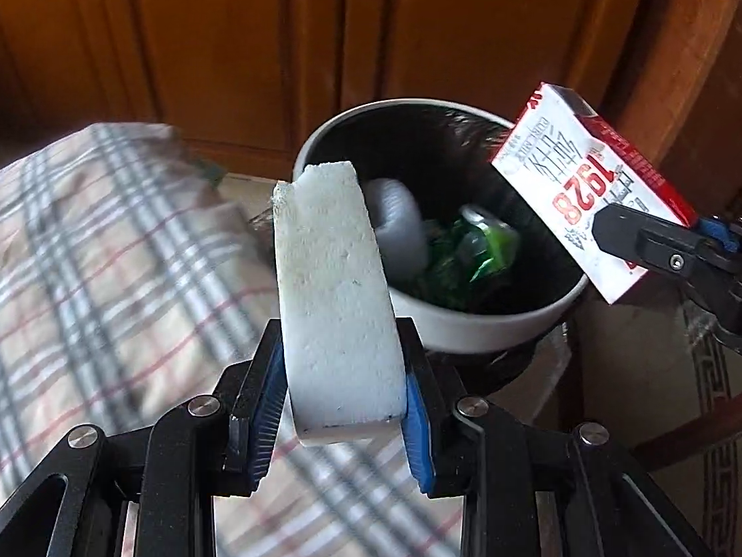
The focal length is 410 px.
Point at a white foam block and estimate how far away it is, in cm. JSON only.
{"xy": [339, 325], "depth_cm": 9.7}
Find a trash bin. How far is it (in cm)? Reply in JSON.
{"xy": [431, 145], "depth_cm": 33.4}
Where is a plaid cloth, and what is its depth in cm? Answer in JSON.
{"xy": [91, 283], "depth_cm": 22.1}
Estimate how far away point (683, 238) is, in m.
0.100
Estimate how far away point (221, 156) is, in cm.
87.1
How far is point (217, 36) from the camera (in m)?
0.640
